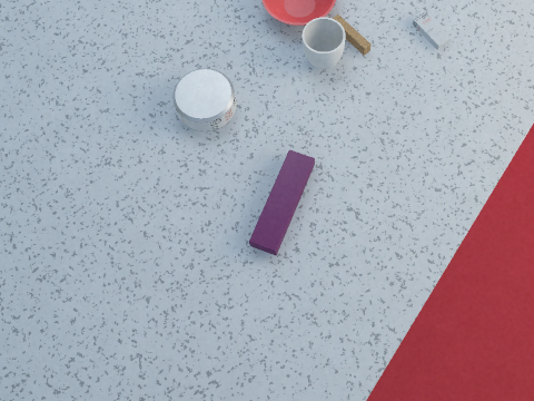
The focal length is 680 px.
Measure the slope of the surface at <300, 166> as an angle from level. 0 degrees.
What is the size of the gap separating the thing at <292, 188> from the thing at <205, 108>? 99 millimeters.
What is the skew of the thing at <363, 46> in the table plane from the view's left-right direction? 49 degrees.
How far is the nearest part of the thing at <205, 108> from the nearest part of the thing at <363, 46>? 179 millimeters.
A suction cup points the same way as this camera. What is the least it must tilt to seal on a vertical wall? 68 degrees.
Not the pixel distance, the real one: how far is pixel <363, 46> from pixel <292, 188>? 243 millimeters.
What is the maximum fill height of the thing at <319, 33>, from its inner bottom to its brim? 49 millimeters.
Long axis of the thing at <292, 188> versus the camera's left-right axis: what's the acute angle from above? 67 degrees.
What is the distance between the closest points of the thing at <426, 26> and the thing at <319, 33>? 114 millimeters.
